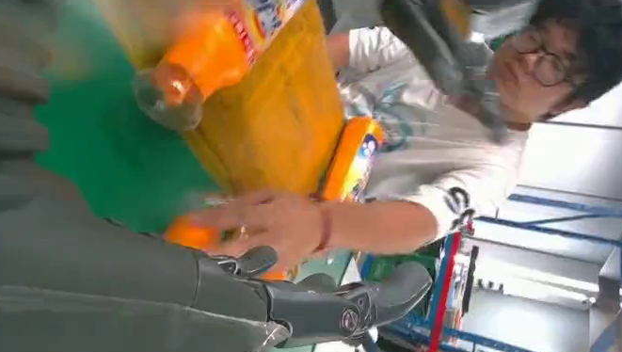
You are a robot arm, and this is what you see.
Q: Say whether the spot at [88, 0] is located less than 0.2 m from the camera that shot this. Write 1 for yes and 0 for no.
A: 0
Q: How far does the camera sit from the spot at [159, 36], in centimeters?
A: about 36.7 cm
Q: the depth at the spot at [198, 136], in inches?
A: about 17.2 in
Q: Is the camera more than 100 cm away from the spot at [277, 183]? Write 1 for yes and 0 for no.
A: 0
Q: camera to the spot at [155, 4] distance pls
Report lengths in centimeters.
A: about 35.7 cm
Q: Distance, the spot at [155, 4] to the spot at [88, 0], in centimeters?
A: about 6.1 cm
